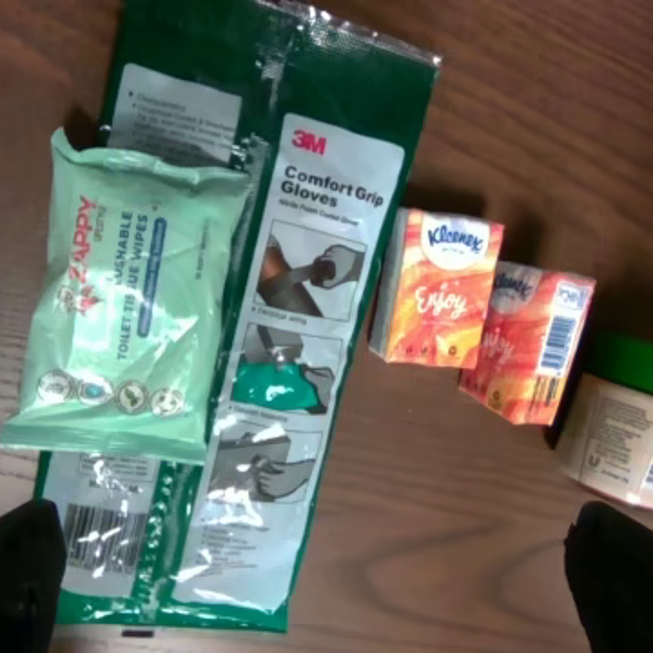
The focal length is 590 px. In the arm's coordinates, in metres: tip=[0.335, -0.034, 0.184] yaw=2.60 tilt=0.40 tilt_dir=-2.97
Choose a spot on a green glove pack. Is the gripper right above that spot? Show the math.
Green glove pack: pixel (263, 89)
Spot straight below the gripper: (192, 334)
Offset right in the picture ≈ 0.036 m
Offset up in the picture ≈ 0.102 m
Picture right, in the arm's axes = (cos(yaw), sin(yaw)) = (cos(2.60), sin(2.60)) = (-0.857, 0.516)
Picture up, in the arm's axes = (-sin(yaw), cos(yaw)) = (-0.516, -0.857)
Move = offset right · picture right + offset up · picture up = 0.036 · (-0.857, 0.516) + 0.102 · (-0.516, -0.857) = (-0.083, -0.069) m
Goal = tip + move = (0.335, -0.034) + (-0.083, -0.069) = (0.252, -0.103) m
Length of the move = √((-0.083)² + (-0.069)²) = 0.108 m
Lined up (within 0.02 m)? 0.108 ≥ 0.02, so no
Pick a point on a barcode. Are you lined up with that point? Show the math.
Barcode: pixel (102, 532)
Spot straight below the gripper: (192, 334)
Offset right in the picture ≈ -0.042 m
Offset up in the picture ≈ -0.097 m
Picture right, in the arm's axes = (cos(yaw), sin(yaw)) = (cos(2.60), sin(2.60)) = (-0.857, 0.516)
Picture up, in the arm's axes = (-sin(yaw), cos(yaw)) = (-0.516, -0.857)
Move = offset right · picture right + offset up · picture up = -0.042 · (-0.857, 0.516) + (-0.097) · (-0.516, -0.857) = (0.086, 0.061) m
Goal = tip + move = (0.335, -0.034) + (0.086, 0.061) = (0.421, 0.027) m
Length of the move = √(0.086² + 0.061²) = 0.105 m
Lined up (within 0.02 m)? 0.105 ≥ 0.02, so no
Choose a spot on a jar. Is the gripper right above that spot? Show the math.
Jar: pixel (639, 423)
Spot straight below the gripper: (192, 334)
Offset right in the picture ≈ 0.217 m
Offset up in the picture ≈ -0.053 m
Picture right, in the arm's axes = (cos(yaw), sin(yaw)) = (cos(2.60), sin(2.60)) = (-0.857, 0.516)
Picture up, in the arm's axes = (-sin(yaw), cos(yaw)) = (-0.516, -0.857)
Move = offset right · picture right + offset up · picture up = 0.217 · (-0.857, 0.516) + (-0.053) · (-0.516, -0.857) = (-0.159, 0.157) m
Goal = tip + move = (0.335, -0.034) + (-0.159, 0.157) = (0.176, 0.123) m
Length of the move = √((-0.159)² + 0.157²) = 0.223 m
Lined up (within 0.02 m)? 0.223 ≥ 0.02, so no
